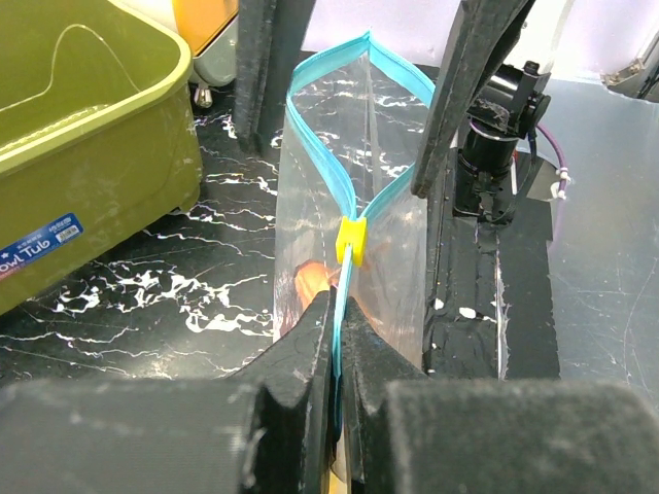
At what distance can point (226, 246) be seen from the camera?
0.484 metres

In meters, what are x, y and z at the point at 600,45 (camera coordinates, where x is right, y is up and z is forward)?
(0.436, 0.323, 0.696)

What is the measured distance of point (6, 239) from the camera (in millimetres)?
357

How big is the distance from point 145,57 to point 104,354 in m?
0.319

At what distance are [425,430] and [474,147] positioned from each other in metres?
0.540

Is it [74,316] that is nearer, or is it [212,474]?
[212,474]

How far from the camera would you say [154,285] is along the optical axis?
0.451 metres

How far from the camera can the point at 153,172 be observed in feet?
1.409

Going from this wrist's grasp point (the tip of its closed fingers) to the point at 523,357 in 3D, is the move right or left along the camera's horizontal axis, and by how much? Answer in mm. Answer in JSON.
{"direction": "right", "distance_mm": 177}

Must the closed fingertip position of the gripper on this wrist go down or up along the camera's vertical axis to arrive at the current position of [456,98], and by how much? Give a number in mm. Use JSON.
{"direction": "up", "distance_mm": 58}

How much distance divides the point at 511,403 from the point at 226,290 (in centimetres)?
43.2

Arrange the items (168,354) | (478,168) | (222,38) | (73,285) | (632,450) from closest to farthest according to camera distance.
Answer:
(632,450) < (168,354) < (73,285) < (478,168) < (222,38)

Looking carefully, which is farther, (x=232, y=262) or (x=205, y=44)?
(x=205, y=44)

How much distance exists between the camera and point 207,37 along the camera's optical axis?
1.864 feet

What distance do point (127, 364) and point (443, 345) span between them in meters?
0.286

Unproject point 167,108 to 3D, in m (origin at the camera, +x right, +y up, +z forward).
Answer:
(-0.142, 0.122, 0.396)

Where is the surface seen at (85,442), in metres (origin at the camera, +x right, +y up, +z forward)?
(-0.017, -0.014, 0.032)

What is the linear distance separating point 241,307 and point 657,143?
24.19 inches

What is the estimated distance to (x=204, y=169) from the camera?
1.847 feet

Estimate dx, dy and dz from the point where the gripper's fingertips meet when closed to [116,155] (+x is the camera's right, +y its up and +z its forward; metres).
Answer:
(-0.185, 0.098, 0.237)

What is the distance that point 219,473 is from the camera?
0.116 ft

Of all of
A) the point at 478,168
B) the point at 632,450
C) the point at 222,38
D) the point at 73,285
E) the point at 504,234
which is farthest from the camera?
the point at 222,38

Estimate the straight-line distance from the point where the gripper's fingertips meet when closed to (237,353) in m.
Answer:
0.280

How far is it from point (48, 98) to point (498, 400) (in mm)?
668

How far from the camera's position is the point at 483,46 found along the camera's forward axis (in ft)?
0.352

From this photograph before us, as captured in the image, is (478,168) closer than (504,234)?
No

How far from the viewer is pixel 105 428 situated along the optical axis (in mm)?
33
